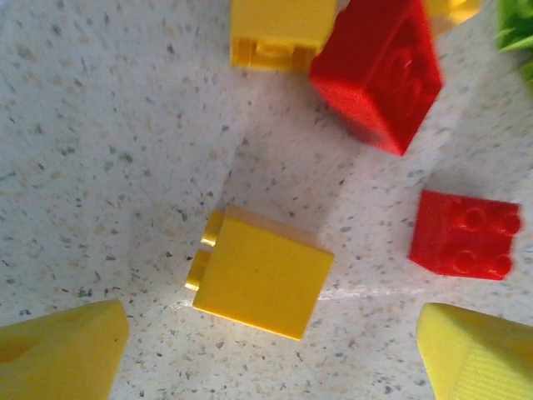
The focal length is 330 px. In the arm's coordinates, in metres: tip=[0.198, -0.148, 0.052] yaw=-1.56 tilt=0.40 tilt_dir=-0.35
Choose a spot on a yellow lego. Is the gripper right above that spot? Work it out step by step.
Yellow lego: at (262, 273)
Going straight down, the gripper lands at: (265, 302)
Offset right in the image ~ -0.002 m
Offset up in the image ~ 0.009 m
Image right, in the arm's axes = (cos(yaw), sin(yaw)) = (cos(-1.56), sin(-1.56)) = (0.011, -1.000)
Image up, in the arm's axes = (-sin(yaw), cos(yaw)) = (1.000, 0.011)
Move = offset right * image right + offset up * image up = -0.002 * (0.011, -1.000) + 0.009 * (1.000, 0.011) = (0.009, 0.002) m
Target = tip + move = (0.198, -0.148) + (0.009, 0.002) = (0.207, -0.146) m
Length of the move = sqrt(0.009**2 + 0.002**2) = 0.009 m
Lined up (within 0.02 m)? 0.009 < 0.02, so yes
